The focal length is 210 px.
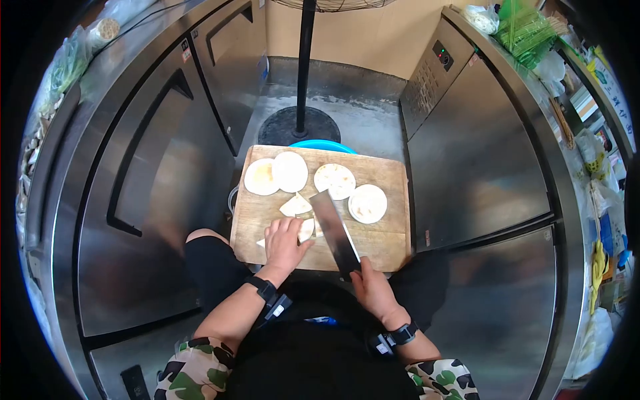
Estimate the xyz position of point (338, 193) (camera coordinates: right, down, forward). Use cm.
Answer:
(2.5, -2.9, 53.4)

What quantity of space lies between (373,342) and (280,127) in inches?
39.20

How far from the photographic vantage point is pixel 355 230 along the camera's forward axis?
21.12 inches

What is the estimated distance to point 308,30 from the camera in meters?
0.446

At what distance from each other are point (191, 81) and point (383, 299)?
0.599 meters

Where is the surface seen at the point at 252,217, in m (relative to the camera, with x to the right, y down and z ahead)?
(-0.195, 0.032, 0.504)

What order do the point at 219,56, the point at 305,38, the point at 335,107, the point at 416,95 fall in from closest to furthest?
the point at 219,56 < the point at 305,38 < the point at 416,95 < the point at 335,107

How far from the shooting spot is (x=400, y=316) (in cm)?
31.4

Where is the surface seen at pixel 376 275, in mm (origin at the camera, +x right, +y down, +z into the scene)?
(89, 131, 358)

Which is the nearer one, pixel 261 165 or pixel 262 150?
pixel 261 165

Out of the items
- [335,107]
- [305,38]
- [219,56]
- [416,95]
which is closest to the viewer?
[219,56]

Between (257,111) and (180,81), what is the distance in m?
0.830

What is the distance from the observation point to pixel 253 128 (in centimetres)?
99.3

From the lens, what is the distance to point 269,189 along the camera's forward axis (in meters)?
0.512

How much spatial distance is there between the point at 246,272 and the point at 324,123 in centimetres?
87.2

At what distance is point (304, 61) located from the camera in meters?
0.558

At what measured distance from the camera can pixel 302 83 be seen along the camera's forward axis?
0.674 meters

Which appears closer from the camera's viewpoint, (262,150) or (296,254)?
(296,254)

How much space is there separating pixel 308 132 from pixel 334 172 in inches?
20.58

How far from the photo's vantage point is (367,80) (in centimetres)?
105.7

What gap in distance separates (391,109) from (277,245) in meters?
1.206

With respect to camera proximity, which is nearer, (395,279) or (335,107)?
(395,279)

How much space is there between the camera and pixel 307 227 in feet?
1.634
